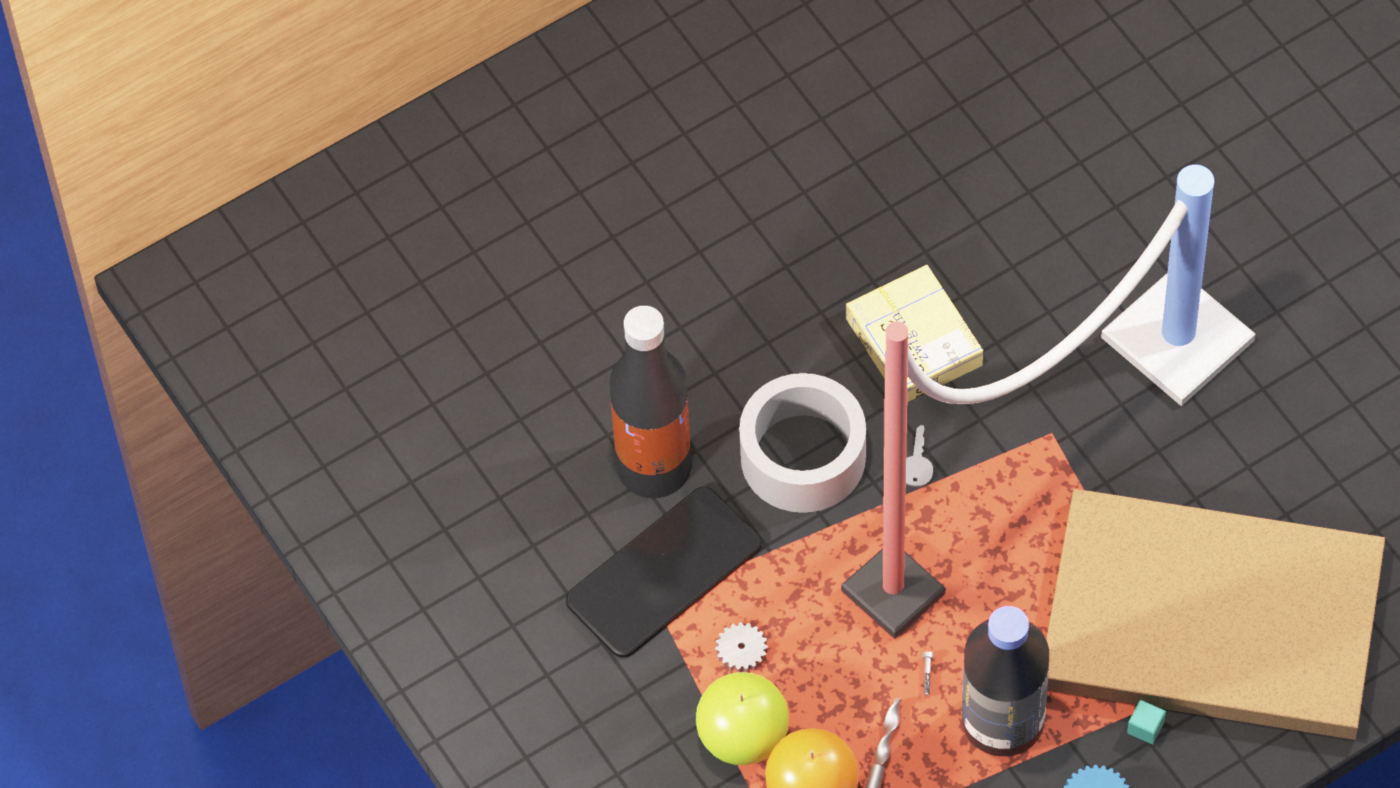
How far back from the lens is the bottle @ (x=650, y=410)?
3.98 m

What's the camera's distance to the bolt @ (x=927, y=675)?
4.01 m

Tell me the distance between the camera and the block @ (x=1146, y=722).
3.97 m

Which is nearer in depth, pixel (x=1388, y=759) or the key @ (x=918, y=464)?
the key @ (x=918, y=464)

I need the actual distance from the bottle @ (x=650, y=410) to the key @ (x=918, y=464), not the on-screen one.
0.25 m

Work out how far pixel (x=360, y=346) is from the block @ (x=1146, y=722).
0.72 m

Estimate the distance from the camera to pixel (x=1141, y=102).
4.27 m

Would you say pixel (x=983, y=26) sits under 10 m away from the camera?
yes

